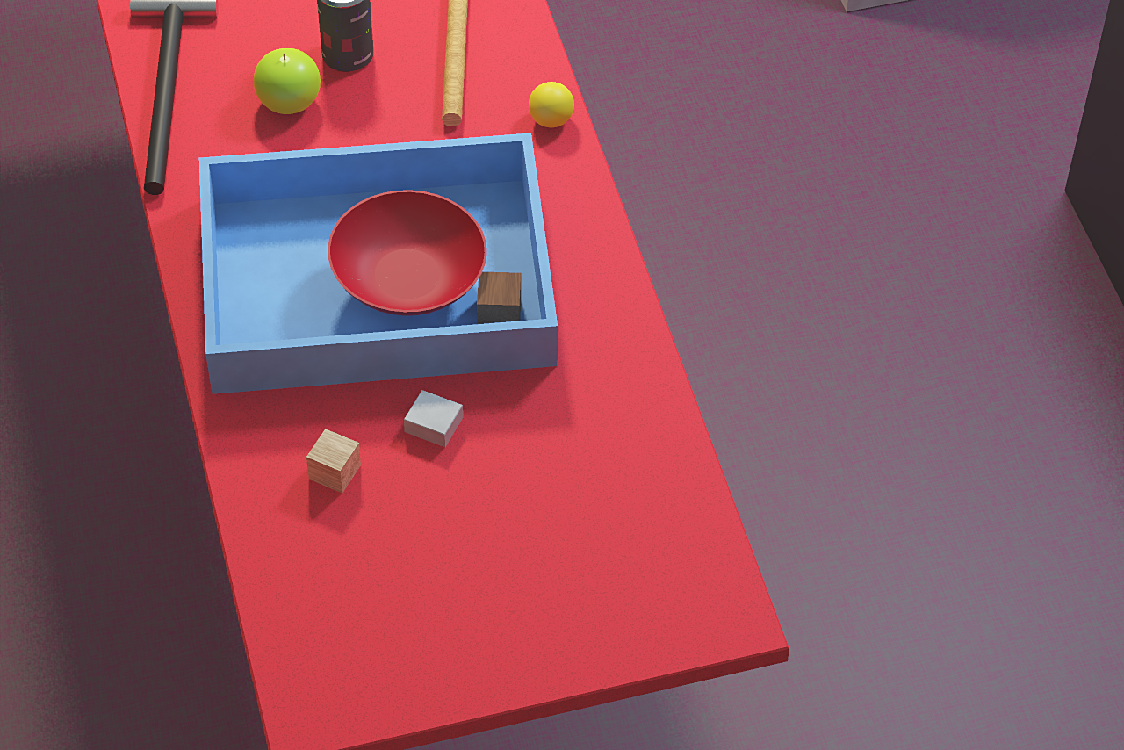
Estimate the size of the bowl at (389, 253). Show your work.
Physical size ≈ 18.5 cm
Edges: (327, 257), (485, 248)
Size in the image = √((485 − 327)² + (257 − 248)²) = 158 px
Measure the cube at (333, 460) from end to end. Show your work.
Physical size ≈ 5.9 cm
Edges: (323, 485), (343, 436)
Size in the image = √((343 − 323)² + (485 − 436)²) = 53 px
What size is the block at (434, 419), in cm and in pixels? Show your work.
Physical size ≈ 5.7 cm
Edges: (410, 410), (456, 427)
Size in the image = √((456 − 410)² + (427 − 410)²) = 49 px
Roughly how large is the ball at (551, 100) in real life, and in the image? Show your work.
Physical size ≈ 5.5 cm
Edges: (551, 82), (551, 126)
Size in the image = 126 − 82 = 44 px
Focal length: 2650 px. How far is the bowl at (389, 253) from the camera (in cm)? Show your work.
Distance = focal length × physical size / size in the image = 2650 × 18.5 / 158 = 310.3 cm
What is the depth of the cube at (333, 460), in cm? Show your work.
Distance = focal length × physical size / size in the image = 2650 × 5.9 / 53 = 295.0 cm
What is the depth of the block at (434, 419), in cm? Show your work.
Distance = focal length × physical size / size in the image = 2650 × 5.7 / 49 = 308.3 cm
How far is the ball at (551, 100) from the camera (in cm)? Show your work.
Distance = focal length × physical size / size in the image = 2650 × 5.5 / 44 = 331.2 cm
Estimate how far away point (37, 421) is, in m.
3.955
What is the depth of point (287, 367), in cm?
303.4
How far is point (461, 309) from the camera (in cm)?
313.3
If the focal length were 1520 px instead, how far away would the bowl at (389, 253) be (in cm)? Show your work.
Distance = focal length × physical size / size in the image = 1520 × 18.5 / 158 = 178.0 cm
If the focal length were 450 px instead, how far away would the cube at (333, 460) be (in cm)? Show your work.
Distance = focal length × physical size / size in the image = 450 × 5.9 / 53 = 50.1 cm
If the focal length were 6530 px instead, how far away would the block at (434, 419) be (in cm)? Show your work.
Distance = focal length × physical size / size in the image = 6530 × 5.7 / 49 = 759.6 cm
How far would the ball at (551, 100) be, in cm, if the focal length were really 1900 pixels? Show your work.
Distance = focal length × physical size / size in the image = 1900 × 5.5 / 44 = 237.5 cm
